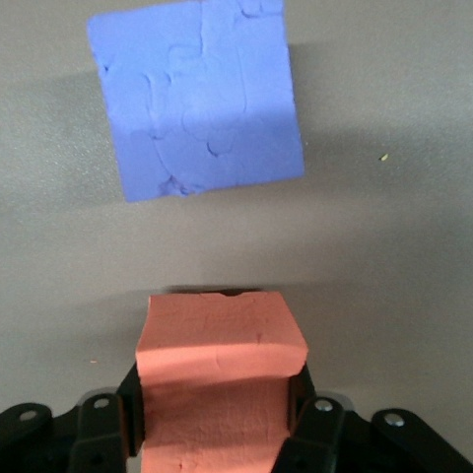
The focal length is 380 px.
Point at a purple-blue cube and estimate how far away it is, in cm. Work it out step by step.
Location: (196, 74)
Edge pixels: (107, 110), (291, 81)
Size in pixels = √((291 - 107)² + (110 - 81)²) = 186 px
Real size ≈ 6.0 cm
Distance from the camera = focal length · real size / size in pixels = 380 · 6.0 / 186 = 12.3 cm
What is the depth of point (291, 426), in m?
0.135
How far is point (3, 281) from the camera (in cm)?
19.3
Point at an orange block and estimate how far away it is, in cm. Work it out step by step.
Location: (218, 357)
Edge pixels: (141, 382), (287, 382)
Size in pixels = 287 - 141 = 146 px
Real size ≈ 5.2 cm
Distance from the camera = focal length · real size / size in pixels = 380 · 5.2 / 146 = 13.5 cm
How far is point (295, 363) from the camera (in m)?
0.140
